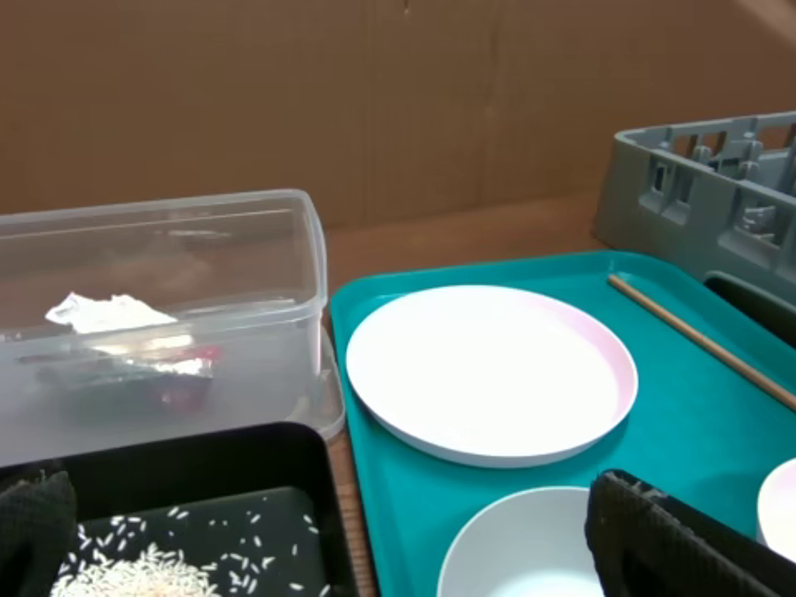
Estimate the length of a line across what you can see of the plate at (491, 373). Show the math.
Real span ≈ 18.1 cm
Opposite edges: (349, 376), (635, 376)
Span in the image = 635 − 349 = 286 px
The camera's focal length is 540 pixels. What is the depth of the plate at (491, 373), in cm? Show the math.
Distance from the camera = focal length × real span / span in the image = 540 × 18.1 / 286 = 34.2 cm
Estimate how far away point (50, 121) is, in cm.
52.0
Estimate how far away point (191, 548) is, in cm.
27.4
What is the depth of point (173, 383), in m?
0.290
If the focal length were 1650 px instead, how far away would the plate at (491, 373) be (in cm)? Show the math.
Distance from the camera = focal length × real span / span in the image = 1650 × 18.1 / 286 = 104.4 cm
